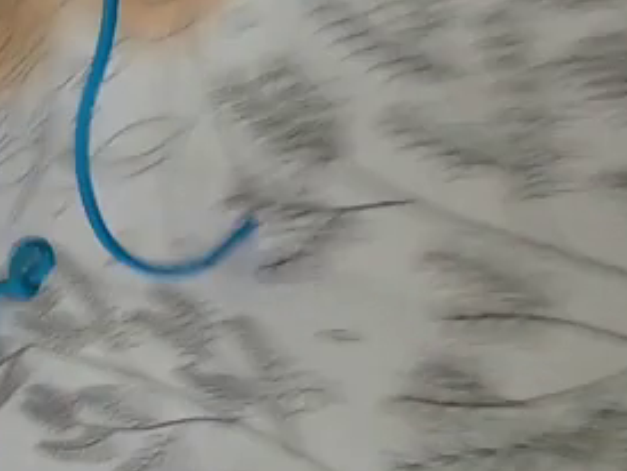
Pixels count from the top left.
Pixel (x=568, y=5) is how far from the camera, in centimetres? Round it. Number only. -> 11
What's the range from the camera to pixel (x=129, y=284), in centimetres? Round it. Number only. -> 15
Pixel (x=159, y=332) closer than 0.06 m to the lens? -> No.
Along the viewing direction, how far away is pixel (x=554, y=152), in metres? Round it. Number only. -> 0.11
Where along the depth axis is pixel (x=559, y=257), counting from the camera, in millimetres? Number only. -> 113
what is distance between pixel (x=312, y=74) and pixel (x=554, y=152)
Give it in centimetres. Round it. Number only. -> 4
